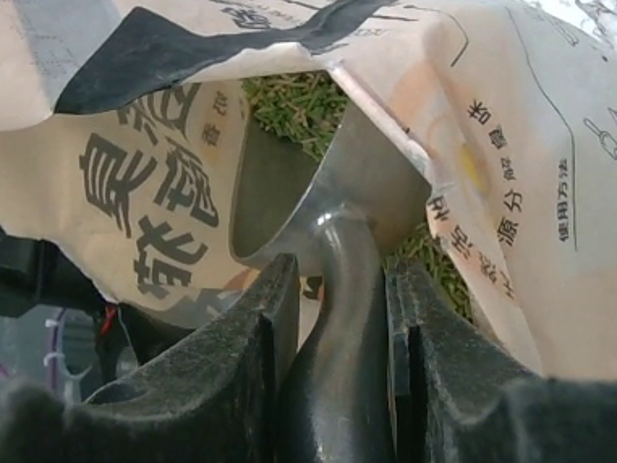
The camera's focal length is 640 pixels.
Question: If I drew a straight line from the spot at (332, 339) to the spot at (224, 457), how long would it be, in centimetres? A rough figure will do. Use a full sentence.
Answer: The actual distance between the spot at (332, 339) and the spot at (224, 457) is close to 5 centimetres.

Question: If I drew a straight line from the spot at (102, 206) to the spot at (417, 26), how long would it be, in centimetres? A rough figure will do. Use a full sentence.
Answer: The actual distance between the spot at (102, 206) and the spot at (417, 26) is close to 9 centimetres.

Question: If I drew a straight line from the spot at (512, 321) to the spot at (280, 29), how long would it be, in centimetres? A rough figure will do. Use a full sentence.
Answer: The actual distance between the spot at (512, 321) and the spot at (280, 29) is close to 7 centimetres.

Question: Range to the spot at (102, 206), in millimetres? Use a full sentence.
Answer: The spot at (102, 206) has a depth from the camera of 163 millimetres.

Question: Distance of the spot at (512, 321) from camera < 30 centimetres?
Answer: Yes.

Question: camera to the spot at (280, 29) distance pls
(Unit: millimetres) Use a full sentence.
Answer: The distance between the lens and the spot at (280, 29) is 118 millimetres.

